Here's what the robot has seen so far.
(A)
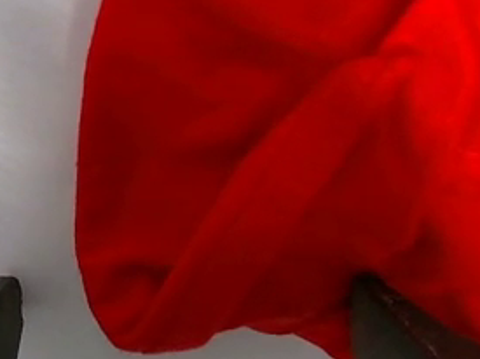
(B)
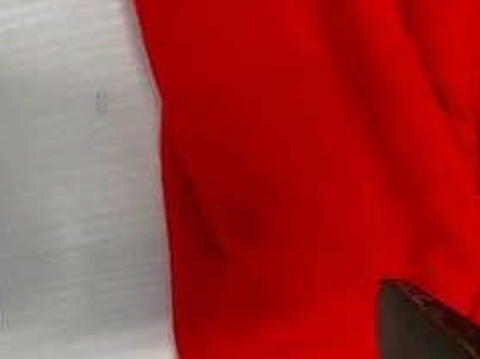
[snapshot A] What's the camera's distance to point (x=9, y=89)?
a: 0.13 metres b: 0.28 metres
a
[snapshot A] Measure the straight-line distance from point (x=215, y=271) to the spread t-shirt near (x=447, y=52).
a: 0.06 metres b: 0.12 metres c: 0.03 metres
a
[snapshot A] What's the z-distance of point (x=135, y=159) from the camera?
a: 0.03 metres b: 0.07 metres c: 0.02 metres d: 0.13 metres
d
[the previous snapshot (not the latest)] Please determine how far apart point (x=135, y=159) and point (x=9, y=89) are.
0.03 metres
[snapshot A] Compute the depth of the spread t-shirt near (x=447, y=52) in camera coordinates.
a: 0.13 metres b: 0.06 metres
a
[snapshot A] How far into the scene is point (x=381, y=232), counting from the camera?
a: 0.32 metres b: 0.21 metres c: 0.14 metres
c
